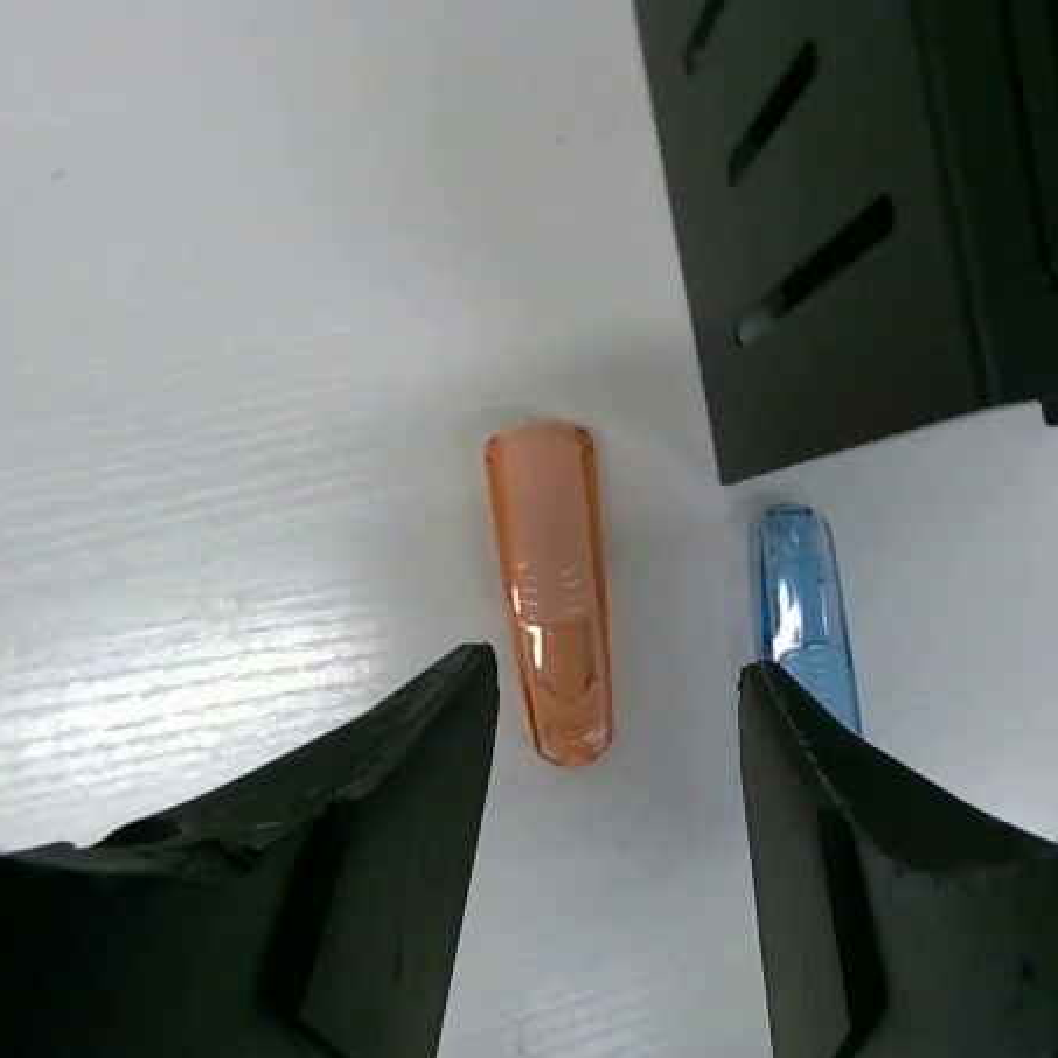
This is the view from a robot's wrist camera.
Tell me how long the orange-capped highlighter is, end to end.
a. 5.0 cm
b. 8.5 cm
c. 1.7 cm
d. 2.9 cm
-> b. 8.5 cm
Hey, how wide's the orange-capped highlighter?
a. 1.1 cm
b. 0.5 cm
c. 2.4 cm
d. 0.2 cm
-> c. 2.4 cm
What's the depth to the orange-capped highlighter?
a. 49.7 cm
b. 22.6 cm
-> b. 22.6 cm
